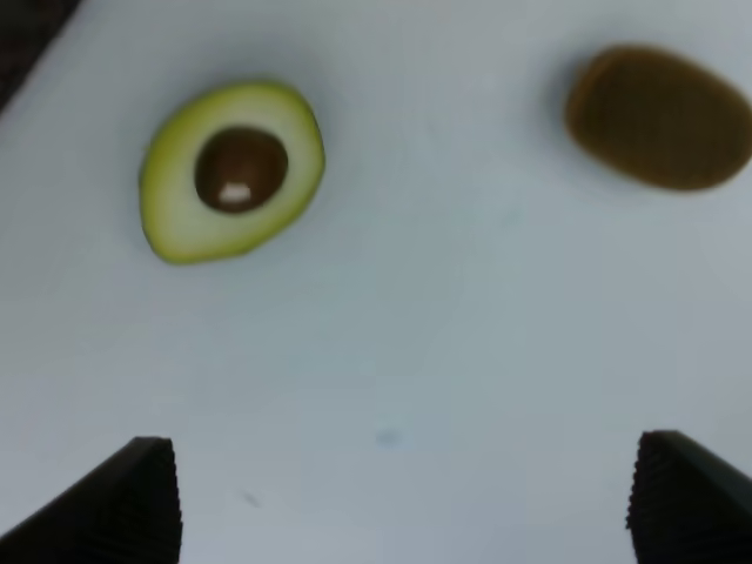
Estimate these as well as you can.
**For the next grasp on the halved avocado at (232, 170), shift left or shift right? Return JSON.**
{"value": "left"}

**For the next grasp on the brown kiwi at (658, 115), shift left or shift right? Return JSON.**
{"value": "right"}

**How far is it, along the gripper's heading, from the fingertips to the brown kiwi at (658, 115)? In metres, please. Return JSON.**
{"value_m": 0.199}

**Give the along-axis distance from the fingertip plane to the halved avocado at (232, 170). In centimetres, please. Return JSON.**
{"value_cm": 16.8}

